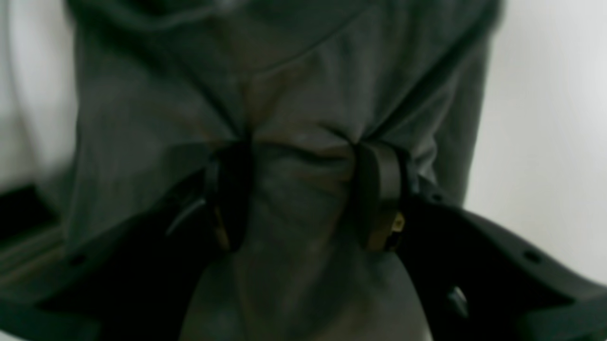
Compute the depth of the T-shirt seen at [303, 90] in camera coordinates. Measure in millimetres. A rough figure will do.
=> 106 millimeters.
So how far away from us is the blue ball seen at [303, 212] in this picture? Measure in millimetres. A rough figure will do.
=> Not visible.
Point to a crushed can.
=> Crushed can not found.
